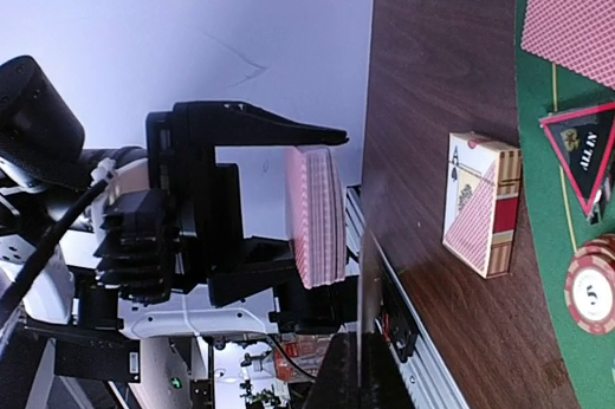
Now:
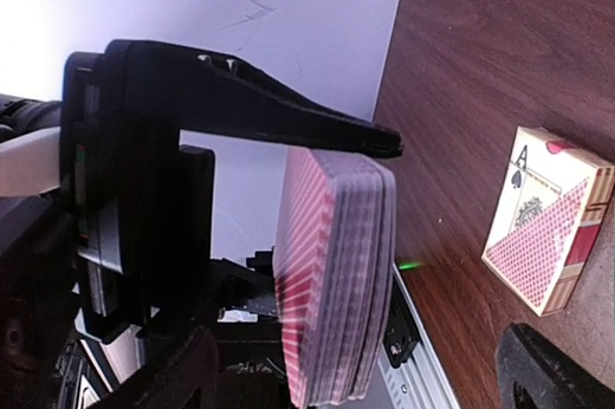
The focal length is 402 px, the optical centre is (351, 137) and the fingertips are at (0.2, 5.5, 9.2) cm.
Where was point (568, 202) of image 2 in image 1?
[486, 183]
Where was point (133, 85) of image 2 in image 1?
[193, 126]
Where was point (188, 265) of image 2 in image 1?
[231, 244]
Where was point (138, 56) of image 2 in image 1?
[194, 109]
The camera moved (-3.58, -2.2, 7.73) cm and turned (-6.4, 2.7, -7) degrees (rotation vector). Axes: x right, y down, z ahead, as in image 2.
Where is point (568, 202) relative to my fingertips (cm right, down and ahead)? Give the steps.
Match in image 1: (486, 183)
Lens distortion: too large to triangulate
Estimated depth ≈ 18.1 cm
Right of the camera ≈ 11.0 cm
Down from the camera ≈ 3.3 cm
From the fingertips = (right, down, depth) - fingertips = (11.0, 3.3, 18.1) - (0.2, 5.5, 9.2) = (10.8, -2.2, 8.9) cm
Between the fingers? no
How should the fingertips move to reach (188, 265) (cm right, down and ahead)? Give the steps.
Match in image 1: (231, 244)
Lens distortion: large, but it has little effect on this depth
Without the rotation = (231, 244) rotated by (6.4, -2.7, 7) degrees = (203, 182)
Shift in y = 182 - 265 = -83 px
Pixels from centre = 182 - 137 = 45 px
Depth = (focal length * move down - pixels from centre * move ahead) / shift = (402 * (-2.2) - 45 * 7.73) / (-83) = (-884.4 - 347.85) / (-83) = -1232.25 / (-83) = 14.8 cm
Right of the camera ≈ -6.6 cm
Down from the camera ≈ 5.2 cm
From the fingertips = (right, down, depth) - fingertips = (-6.6, 5.2, 14.8) - (0.2, 5.5, 9.2) = (-6.8, -0.3, 5.6) cm
Between the fingers? no
